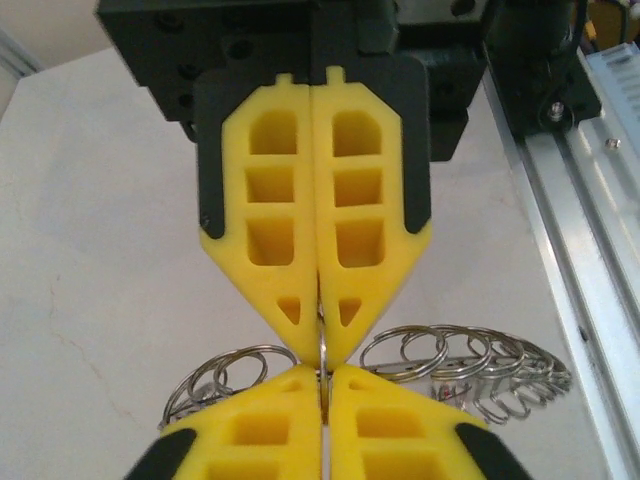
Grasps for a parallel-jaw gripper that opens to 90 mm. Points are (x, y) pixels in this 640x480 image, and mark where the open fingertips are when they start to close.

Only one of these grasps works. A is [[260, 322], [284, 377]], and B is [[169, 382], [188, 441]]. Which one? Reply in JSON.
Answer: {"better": "B", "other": "slips"}

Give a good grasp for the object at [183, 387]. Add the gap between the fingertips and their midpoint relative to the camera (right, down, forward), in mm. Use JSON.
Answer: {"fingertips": [[195, 438], [233, 338]], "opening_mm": 79, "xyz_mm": [-84, 118, 313]}

